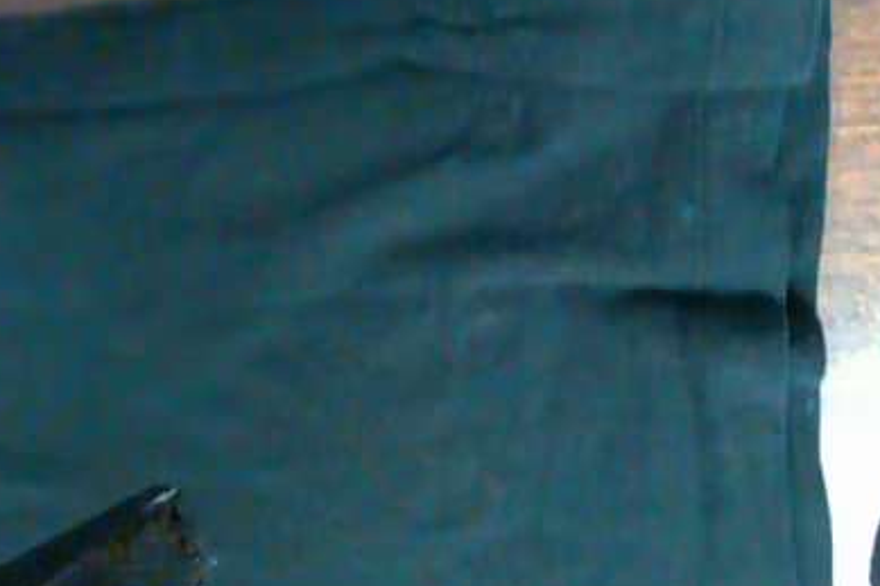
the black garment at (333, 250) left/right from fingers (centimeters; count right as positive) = -5.8
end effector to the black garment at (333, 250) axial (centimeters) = 11.8
